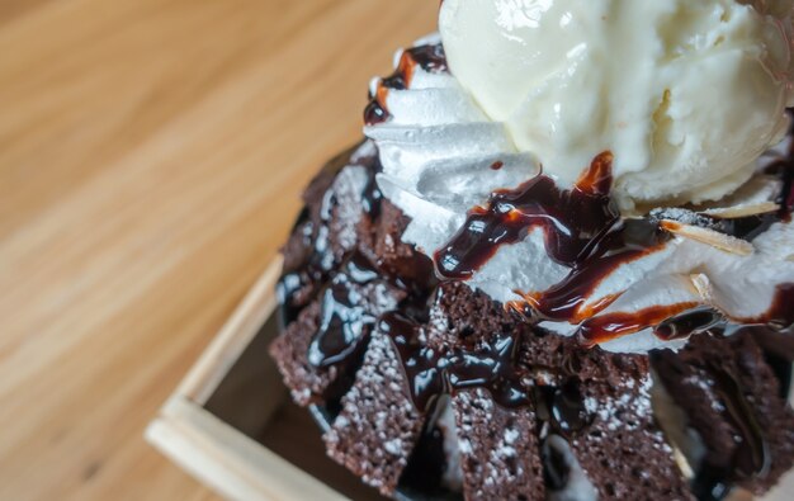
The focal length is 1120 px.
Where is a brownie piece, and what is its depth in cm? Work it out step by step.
Position in the image: (334, 332)
Edges: (292, 395), (374, 270)
Size in pixels = √((374 − 292)² + (395 − 270)²) = 149 px
True size ≈ 3.0 cm
Distance from the camera = focal length × true size / size in pixels = 1120 × 3.0 / 149 = 22.6 cm
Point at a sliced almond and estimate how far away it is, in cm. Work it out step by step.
Position in the image: (709, 237)
Edges: (660, 222), (754, 250)
Size in pixels = √((754 − 660)² + (250 − 222)²) = 98 px
True size ≈ 1.6 cm
Distance from the camera = focal length × true size / size in pixels = 1120 × 1.6 / 98 = 18.3 cm
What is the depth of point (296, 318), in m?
0.241
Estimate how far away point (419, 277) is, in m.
0.219
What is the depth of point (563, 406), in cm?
20.8
